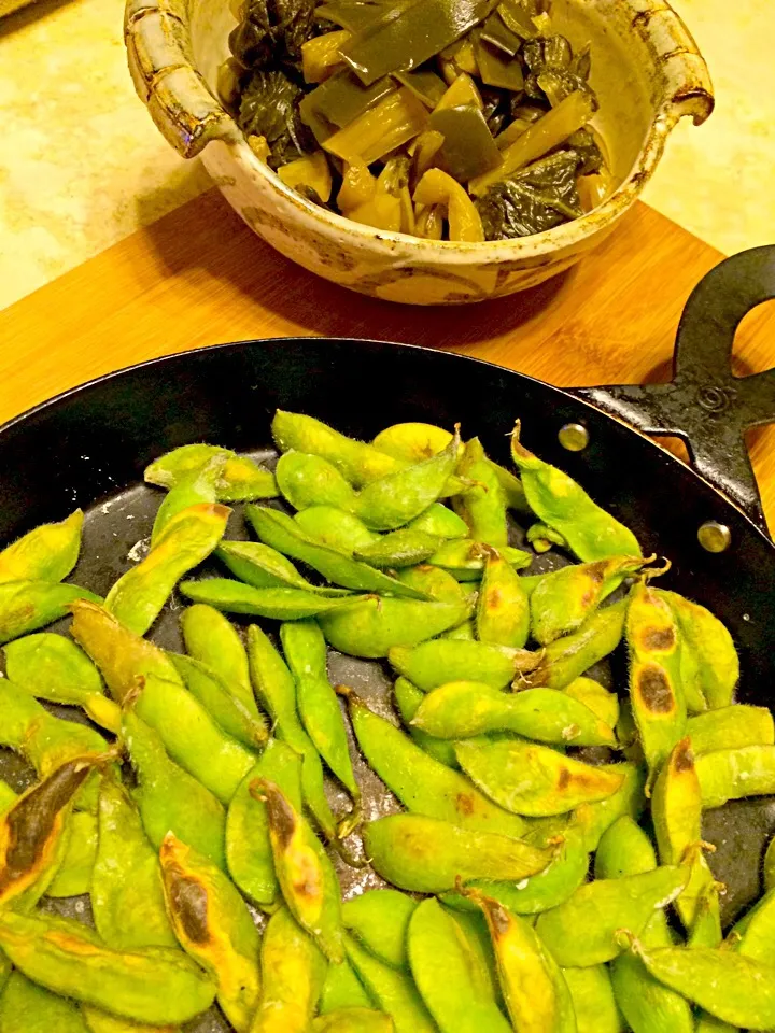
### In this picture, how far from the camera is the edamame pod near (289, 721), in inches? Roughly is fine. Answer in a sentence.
The camera sees the edamame pod near (289, 721) at a depth of 14 inches.

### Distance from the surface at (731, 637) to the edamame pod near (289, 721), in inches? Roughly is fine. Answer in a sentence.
The actual distance between the edamame pod near (289, 721) and the surface at (731, 637) is close to 5 inches.

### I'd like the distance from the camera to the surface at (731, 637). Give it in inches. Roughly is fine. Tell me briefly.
The scene depth at the surface at (731, 637) is 15 inches.

